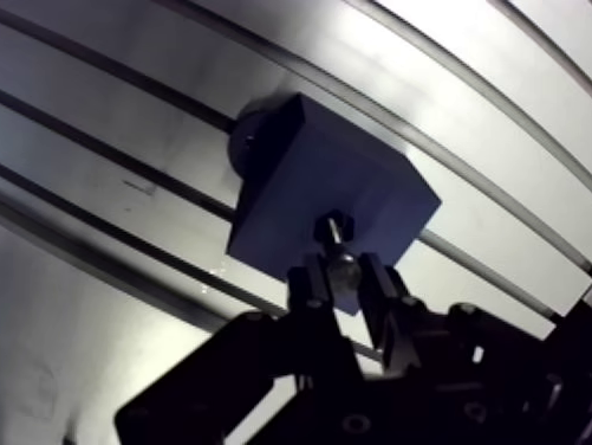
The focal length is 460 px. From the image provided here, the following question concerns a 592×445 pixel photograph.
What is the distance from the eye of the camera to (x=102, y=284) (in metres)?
0.286

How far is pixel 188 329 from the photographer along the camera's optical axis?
0.995ft

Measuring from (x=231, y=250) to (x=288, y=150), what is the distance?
0.181 feet

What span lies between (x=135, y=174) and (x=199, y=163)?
0.042 meters

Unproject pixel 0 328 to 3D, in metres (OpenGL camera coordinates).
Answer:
(-0.238, -0.086, -0.304)

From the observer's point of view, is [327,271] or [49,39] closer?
[327,271]

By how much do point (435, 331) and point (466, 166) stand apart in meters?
0.188

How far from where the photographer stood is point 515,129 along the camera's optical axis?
0.848 ft

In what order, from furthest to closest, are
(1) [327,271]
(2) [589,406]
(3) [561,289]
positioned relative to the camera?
(3) [561,289], (1) [327,271], (2) [589,406]

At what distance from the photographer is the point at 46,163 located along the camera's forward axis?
0.856ft

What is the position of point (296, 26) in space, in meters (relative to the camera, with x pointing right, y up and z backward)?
(0.001, 0.106, -0.231)

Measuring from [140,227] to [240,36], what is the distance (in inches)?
5.37

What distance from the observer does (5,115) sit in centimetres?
24.5

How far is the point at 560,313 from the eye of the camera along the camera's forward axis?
32.3 cm

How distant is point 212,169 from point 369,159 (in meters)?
0.109

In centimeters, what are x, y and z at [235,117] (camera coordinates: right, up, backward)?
(-3.4, 6.0, -25.3)

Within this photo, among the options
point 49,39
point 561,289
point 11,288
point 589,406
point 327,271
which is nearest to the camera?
point 589,406

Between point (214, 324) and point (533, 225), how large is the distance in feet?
0.787

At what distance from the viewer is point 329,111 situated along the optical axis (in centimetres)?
24.1

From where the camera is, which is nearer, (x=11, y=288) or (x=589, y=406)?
(x=589, y=406)

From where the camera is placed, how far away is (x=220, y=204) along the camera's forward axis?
28.4 cm

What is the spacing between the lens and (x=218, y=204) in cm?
28.4

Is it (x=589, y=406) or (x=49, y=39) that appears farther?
(x=49, y=39)
